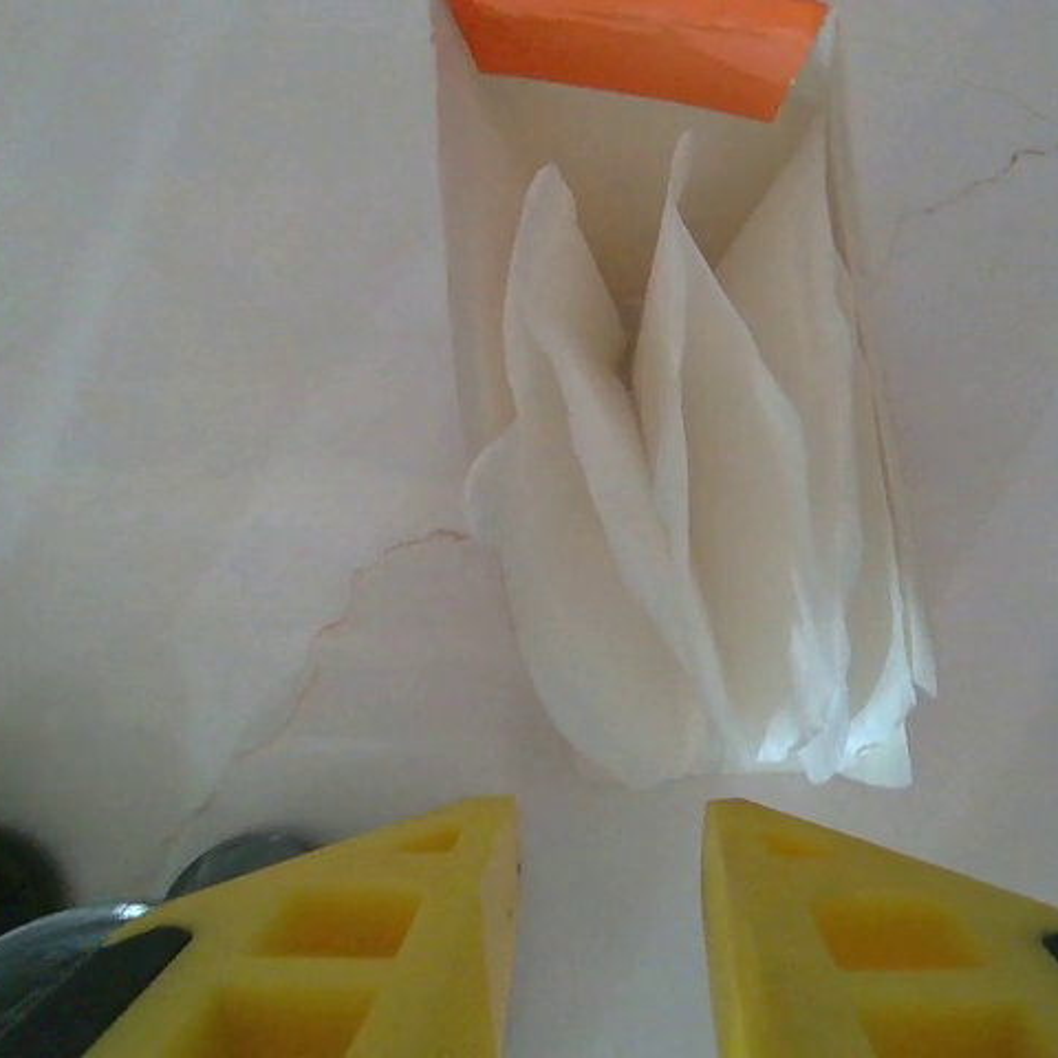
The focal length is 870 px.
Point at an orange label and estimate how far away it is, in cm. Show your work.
Pixel: (638, 47)
Opposite edges: (474, 60), (805, 60)
Span in the image = 805 - 474 = 331 px
Physical span ≈ 4.5 cm
Depth = focal length * physical span / span in the image = 870 * 4.5 / 331 = 11.8 cm
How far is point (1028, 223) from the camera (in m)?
0.24
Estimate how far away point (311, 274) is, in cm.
24.0
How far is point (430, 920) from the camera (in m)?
0.07
